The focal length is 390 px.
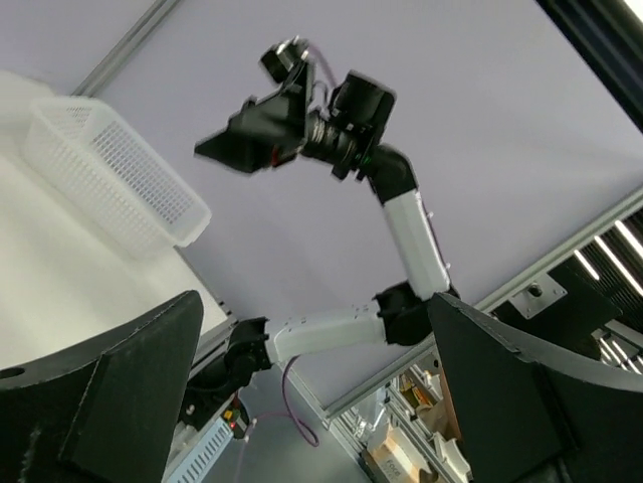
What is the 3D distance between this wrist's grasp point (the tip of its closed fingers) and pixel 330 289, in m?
0.798

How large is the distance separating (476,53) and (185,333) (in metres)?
0.903

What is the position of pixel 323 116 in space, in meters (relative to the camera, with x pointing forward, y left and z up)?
(0.482, 0.000, 0.159)

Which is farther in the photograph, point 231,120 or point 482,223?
point 482,223

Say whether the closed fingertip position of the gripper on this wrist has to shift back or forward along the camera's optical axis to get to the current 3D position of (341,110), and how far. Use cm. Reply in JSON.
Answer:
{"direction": "forward", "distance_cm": 34.2}

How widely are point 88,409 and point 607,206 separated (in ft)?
3.240

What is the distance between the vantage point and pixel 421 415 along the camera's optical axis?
1459 millimetres

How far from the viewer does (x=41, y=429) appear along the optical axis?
60 millimetres

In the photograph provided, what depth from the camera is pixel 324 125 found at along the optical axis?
472 mm

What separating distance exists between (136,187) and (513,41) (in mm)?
887

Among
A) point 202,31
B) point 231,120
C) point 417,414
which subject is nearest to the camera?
point 231,120

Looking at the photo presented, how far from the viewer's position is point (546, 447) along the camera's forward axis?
71mm

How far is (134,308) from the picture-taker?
652 mm

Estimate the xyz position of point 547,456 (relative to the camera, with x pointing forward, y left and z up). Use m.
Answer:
(0.071, -0.041, -0.039)

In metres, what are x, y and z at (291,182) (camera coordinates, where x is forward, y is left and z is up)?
(0.926, 0.074, 0.147)

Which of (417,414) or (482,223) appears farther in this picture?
(417,414)

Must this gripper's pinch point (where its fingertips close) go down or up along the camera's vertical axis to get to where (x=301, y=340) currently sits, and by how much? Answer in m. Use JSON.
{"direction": "down", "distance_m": 0.132}

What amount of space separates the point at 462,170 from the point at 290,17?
1.703ft

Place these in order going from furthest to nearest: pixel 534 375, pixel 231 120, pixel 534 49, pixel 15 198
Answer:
pixel 534 49
pixel 15 198
pixel 231 120
pixel 534 375

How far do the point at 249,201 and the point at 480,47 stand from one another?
613 mm

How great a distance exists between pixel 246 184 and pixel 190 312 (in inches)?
33.46

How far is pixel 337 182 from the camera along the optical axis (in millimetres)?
907

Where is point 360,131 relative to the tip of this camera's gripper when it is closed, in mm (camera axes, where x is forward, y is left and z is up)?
(350, -49, 164)

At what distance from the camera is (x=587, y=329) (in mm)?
924

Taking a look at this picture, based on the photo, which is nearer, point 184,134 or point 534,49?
point 534,49

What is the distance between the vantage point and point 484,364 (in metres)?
0.097

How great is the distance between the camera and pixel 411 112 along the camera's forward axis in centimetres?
86.1
